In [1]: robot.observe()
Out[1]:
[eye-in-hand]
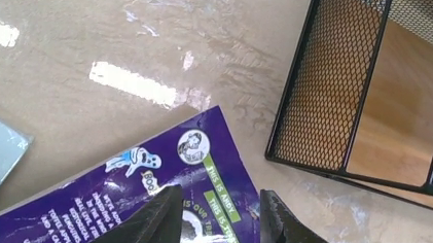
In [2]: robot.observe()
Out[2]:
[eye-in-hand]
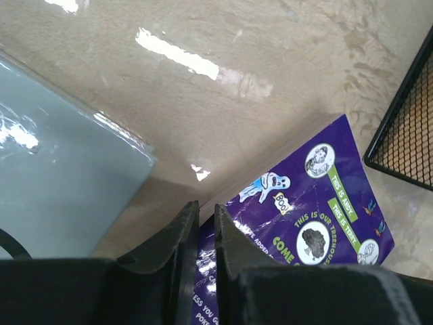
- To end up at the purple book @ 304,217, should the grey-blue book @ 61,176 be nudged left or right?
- Right
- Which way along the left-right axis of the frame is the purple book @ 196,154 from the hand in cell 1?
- Left
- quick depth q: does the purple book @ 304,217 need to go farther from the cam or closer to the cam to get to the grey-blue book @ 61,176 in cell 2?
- Closer
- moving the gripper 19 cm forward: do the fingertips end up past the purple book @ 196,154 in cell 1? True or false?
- True
